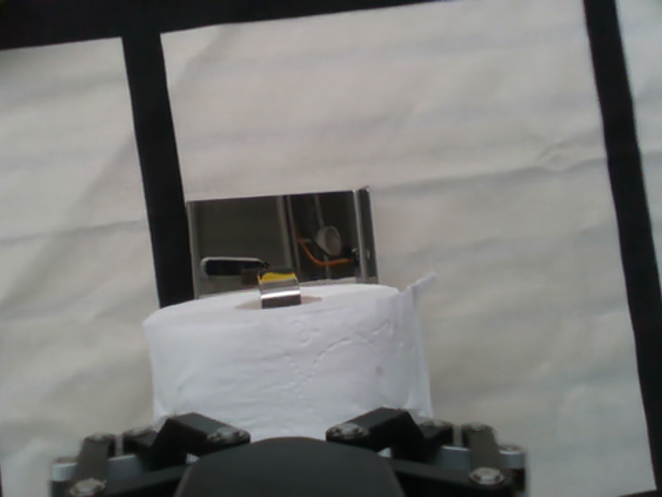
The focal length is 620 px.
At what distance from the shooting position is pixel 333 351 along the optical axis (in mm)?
200

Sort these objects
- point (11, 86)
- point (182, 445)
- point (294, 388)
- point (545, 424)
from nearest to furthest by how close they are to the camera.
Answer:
point (182, 445)
point (294, 388)
point (11, 86)
point (545, 424)

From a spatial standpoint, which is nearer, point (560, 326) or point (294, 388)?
point (294, 388)

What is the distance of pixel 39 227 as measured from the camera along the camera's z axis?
0.331 m

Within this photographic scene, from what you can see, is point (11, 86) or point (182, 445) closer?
point (182, 445)

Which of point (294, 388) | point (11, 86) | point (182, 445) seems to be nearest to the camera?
point (182, 445)

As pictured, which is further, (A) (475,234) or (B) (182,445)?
(A) (475,234)

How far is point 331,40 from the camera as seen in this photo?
35.2cm

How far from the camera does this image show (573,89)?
369 millimetres

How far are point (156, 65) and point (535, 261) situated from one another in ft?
0.790

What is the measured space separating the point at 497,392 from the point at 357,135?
0.543 feet

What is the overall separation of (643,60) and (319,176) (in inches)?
7.98

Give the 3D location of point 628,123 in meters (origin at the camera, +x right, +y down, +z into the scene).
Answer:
(0.173, -0.073, 0.373)

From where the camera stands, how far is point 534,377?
363 mm

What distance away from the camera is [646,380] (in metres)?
0.371

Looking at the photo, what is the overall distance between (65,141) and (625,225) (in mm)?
320

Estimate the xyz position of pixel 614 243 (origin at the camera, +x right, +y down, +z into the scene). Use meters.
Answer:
(0.163, -0.003, 0.371)

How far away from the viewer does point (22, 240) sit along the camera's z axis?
33.0cm

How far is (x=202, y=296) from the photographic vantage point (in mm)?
337

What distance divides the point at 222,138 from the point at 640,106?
243 mm

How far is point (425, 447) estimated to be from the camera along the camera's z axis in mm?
149

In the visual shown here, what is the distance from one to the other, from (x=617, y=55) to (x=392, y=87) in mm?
134

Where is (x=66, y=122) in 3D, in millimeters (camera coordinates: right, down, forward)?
(-144, -69, 333)
